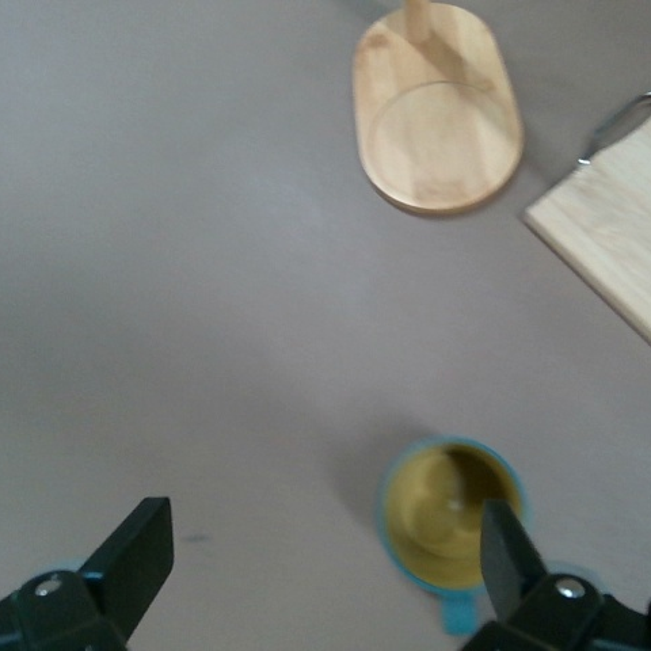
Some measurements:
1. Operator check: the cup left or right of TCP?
right
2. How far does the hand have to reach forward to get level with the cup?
20.0 centimetres
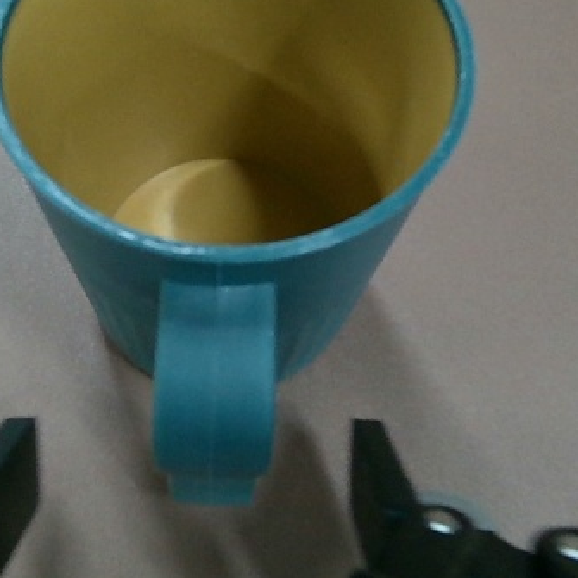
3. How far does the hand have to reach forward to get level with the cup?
1.4 centimetres
